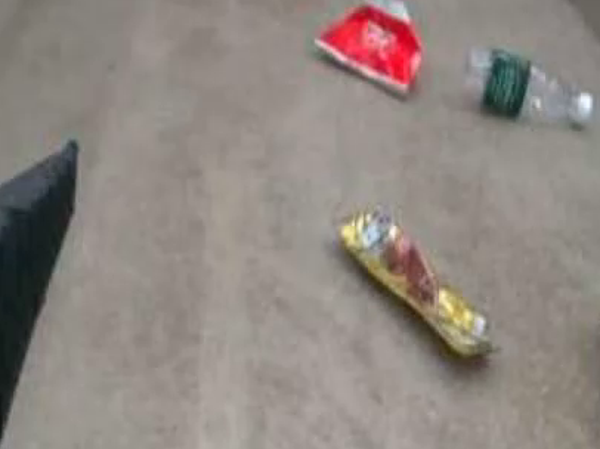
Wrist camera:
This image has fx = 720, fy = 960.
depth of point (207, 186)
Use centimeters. 83.6 centimeters
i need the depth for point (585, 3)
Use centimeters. 133.9 centimeters
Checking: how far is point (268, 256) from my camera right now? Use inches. 29.9 inches
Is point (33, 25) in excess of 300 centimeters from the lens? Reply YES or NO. NO
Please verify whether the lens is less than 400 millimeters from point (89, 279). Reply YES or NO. NO
